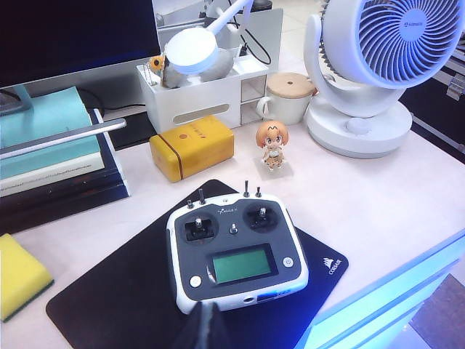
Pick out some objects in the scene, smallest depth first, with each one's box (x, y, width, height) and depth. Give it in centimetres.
1. white desk lamp: [165, 0, 88, 75], 39.7 cm
2. yellow sponge: [0, 234, 53, 87], 42.0 cm
3. white remote controller: [166, 181, 143, 133], 42.5 cm
4. black mouse pad: [46, 180, 302, 169], 42.7 cm
5. black monitor: [0, 0, 160, 88], 46.2 cm
6. white fan: [304, 0, 161, 159], 51.3 cm
7. book: [0, 151, 104, 46], 53.1 cm
8. anime figurine: [256, 121, 32, 50], 55.9 cm
9. yellow box: [149, 116, 85, 66], 56.4 cm
10. book: [0, 87, 100, 93], 57.4 cm
11. white desk organizer: [137, 55, 131, 78], 66.9 cm
12. white mug: [256, 91, 55, 34], 70.0 cm

